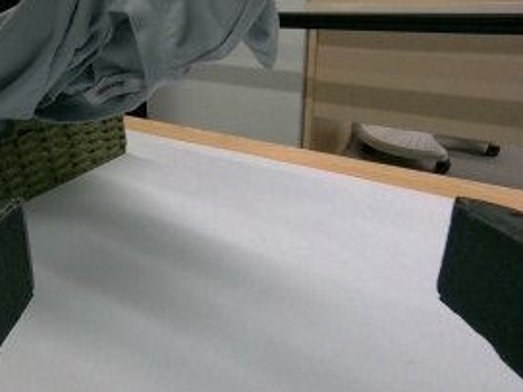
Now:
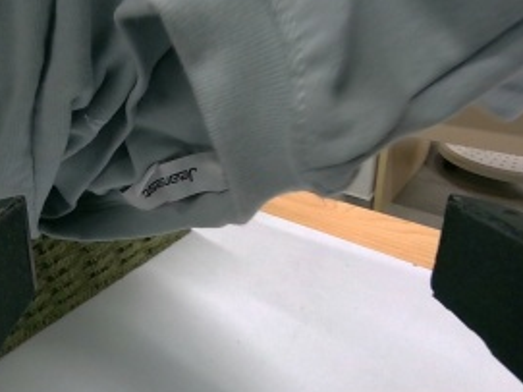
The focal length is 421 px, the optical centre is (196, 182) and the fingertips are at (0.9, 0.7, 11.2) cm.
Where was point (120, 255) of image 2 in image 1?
[73, 159]
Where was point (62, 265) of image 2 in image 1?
[31, 158]
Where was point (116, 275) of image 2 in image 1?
[70, 174]
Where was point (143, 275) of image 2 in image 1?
[92, 176]
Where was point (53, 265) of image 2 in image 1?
[24, 157]
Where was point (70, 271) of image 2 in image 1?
[37, 163]
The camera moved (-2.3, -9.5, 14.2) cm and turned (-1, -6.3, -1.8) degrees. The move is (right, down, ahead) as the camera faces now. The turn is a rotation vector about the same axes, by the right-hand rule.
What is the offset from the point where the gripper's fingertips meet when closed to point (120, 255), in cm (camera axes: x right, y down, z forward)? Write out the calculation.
Match in image 1: (73, 159)
Lens distortion: small
Corrected for the turn = (73, 159) rotated by (1, 6.3, 1.8) degrees = (123, 149)
Disparity in y = 149 - 255 = -106 px
Pixels from centre = 149 - 182 = -33 px
Depth = (focal length × move down - pixels from centre × move ahead) / disparity = (421 × (-9.5) - (-33) × 14.2) / (-106) = (-3999.5 - (-468.6)) / (-106) = -3530.9 / (-106) = 33.3 cm
Right of the camera = (x - centre x) × depth / focal length = (120 - 196) × 33.3 / 421 = -6.0 cm
Down from the camera = (y - centre y) × depth / focal length = (255 - 182) × 33.3 / 421 = 5.8 cm
Offset = (right, down, depth) - fingertips = (-6.0, 5.8, 33.3) - (0.9, 0.7, 11.2) = (-6.9, 5.1, 22.1) cm
Between the fingers? no
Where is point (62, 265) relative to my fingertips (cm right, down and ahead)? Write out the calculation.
Match in image 1: (31, 158)
Lens distortion: small
Corrected for the turn = (31, 158) rotated by (1, 6.3, 1.8) degrees = (83, 147)
Disparity in y = 147 - 265 = -118 px
Pixels from centre = 147 - 182 = -35 px
Depth = (focal length × move down - pixels from centre × move ahead) / disparity = (421 × (-9.5) - (-35) × 14.2) / (-118) = (-3999.5 - (-497)) / (-118) = -3502.5 / (-118) = 29.7 cm
Right of the camera = (x - centre x) × depth / focal length = (62 - 196) × 29.7 / 421 = -9.5 cm
Down from the camera = (y - centre y) × depth / focal length = (265 - 182) × 29.7 / 421 = 5.9 cm
Offset = (right, down, depth) - fingertips = (-9.5, 5.9, 29.7) - (0.9, 0.7, 11.2) = (-10.4, 5.2, 18.5) cm
Between the fingers? no
